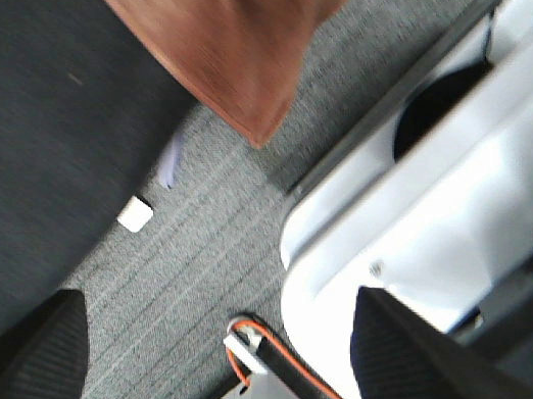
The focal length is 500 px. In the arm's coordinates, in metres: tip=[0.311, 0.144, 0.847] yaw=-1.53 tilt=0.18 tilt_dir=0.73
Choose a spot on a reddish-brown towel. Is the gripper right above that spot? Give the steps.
Reddish-brown towel: pixel (231, 31)
Going straight down, the gripper lands at: (242, 206)
Gap right in the picture ≈ -0.008 m
Gap up in the picture ≈ 0.078 m
Picture right, in the arm's axes = (cos(yaw), sin(yaw)) = (cos(-1.53), sin(-1.53)) = (0.041, -0.999)
Picture up, in the arm's axes = (-sin(yaw), cos(yaw)) = (0.999, 0.041)
Move = gap right · picture right + gap up · picture up = -0.008 · (0.041, -0.999) + 0.078 · (0.999, 0.041) = (0.078, 0.011) m
Target = tip + move = (0.311, 0.144) + (0.078, 0.011) = (0.389, 0.155) m
Distance to move = √(0.078² + 0.011²) = 0.079 m
Lined up (within 0.02 m)? 0.079 ≥ 0.02, so no
